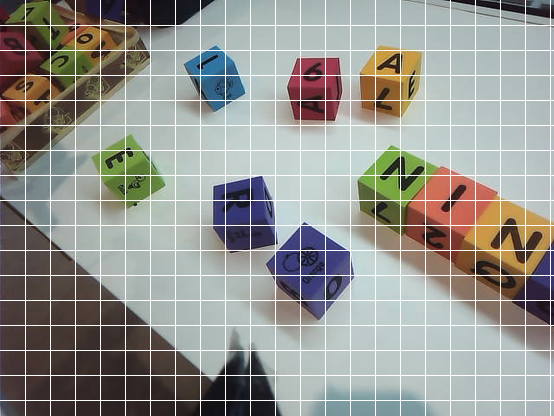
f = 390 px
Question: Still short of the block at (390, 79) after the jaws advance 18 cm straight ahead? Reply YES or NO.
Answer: YES.

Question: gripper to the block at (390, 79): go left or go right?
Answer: Right.

